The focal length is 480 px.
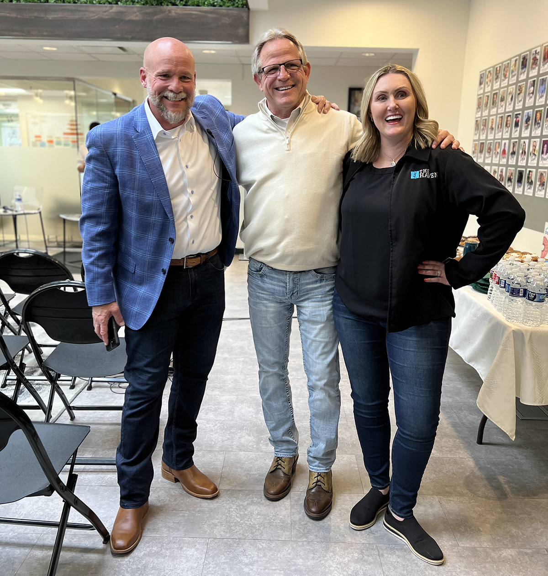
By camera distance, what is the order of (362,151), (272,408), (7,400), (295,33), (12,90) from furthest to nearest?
1. (12,90)
2. (295,33)
3. (272,408)
4. (362,151)
5. (7,400)

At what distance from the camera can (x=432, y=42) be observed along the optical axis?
5.40 meters

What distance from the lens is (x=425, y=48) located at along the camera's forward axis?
214 inches

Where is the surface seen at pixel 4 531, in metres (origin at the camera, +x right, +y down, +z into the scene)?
(-1.04, 0.94, 1.86)

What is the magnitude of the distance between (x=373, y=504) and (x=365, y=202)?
1.19 m

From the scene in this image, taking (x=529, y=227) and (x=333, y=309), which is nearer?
(x=333, y=309)

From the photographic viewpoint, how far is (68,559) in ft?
5.67

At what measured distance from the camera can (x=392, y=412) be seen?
2.84m

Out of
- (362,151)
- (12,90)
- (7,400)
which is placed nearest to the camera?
(7,400)

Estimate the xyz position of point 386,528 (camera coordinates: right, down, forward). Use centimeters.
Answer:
(44, 94, 188)

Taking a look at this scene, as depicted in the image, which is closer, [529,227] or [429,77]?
[529,227]

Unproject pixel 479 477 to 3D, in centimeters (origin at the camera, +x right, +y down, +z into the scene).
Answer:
(95, 88, 223)

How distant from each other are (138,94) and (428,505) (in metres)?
8.93

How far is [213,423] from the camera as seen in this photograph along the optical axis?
269 centimetres

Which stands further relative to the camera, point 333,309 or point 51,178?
point 51,178

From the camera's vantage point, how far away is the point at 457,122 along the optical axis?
544 centimetres

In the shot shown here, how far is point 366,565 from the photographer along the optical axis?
1708 millimetres

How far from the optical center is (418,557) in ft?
5.73

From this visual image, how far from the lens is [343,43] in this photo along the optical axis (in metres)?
5.48

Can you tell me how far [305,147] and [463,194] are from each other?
1.98 feet

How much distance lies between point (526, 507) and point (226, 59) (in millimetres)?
6696

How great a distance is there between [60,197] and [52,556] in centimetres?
685

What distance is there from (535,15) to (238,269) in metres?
4.40
